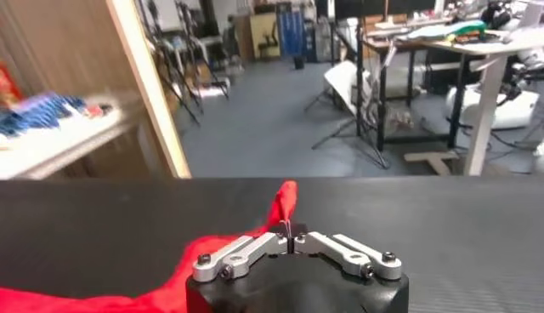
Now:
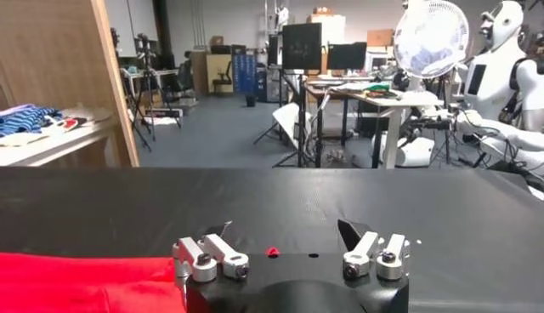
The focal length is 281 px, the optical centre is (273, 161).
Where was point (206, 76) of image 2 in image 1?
[251, 41]
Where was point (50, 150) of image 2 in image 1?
[67, 151]
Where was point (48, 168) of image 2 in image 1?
[43, 185]
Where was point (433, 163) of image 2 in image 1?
[532, 122]
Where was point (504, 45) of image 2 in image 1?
out of view
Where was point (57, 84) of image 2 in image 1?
[88, 67]
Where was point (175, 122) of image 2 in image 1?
[222, 92]
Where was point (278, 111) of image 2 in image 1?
[330, 72]
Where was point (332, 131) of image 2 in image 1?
[394, 90]
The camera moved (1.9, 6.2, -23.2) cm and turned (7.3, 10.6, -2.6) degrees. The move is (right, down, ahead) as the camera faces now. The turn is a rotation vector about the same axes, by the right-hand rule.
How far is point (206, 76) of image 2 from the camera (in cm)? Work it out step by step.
Match in image 1: (251, 41)
Lens distortion: small
Without the rotation = (251, 41) rotated by (-7.3, -10.6, 2.6) degrees = (204, 77)
Parallax in x = 204 - 206 = -2 px, too small to triangulate
Depth ≈ 759.9 cm
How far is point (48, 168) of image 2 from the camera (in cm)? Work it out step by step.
Match in image 1: (43, 185)
Lens distortion: small
Without the rotation = (43, 185) rotated by (-7.3, -10.6, 2.6) degrees = (-69, 216)
Parallax in x = -69 - 48 = -117 px
Pixels from centre = -69 - 273 = -342 px
Depth = (focal length * move right - pixels from centre * move ahead) / parallax = (281 * 1.9 - (-342) * (-23.2)) / (-117) = (533.9 - 7934.4) / (-117) = -7400.5 / (-117) = 63.3 cm
